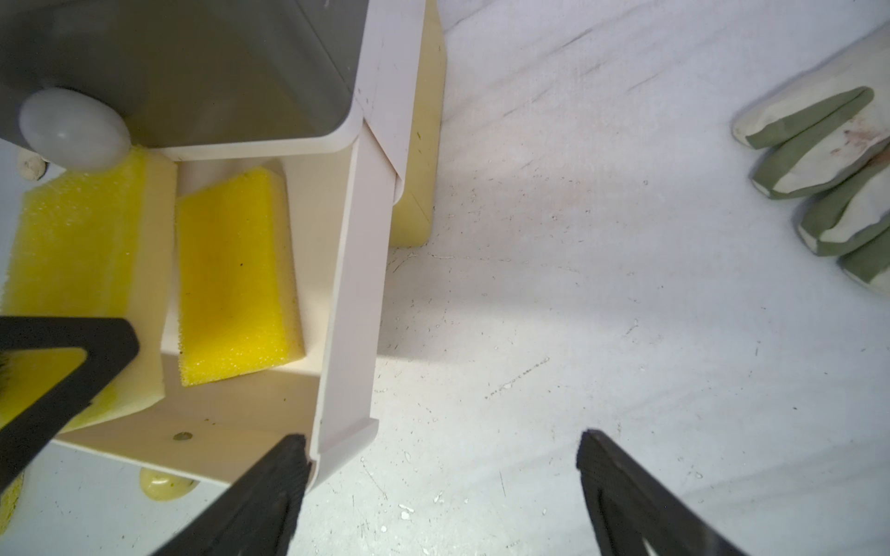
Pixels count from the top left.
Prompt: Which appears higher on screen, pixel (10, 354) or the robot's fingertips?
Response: pixel (10, 354)

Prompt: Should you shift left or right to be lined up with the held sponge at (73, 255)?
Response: left

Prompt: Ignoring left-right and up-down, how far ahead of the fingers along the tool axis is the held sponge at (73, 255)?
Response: ~5.4 cm

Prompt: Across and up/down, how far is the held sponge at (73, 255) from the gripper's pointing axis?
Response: 15.2 cm left, then 3.6 cm up

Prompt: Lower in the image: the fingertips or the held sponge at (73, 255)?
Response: the fingertips

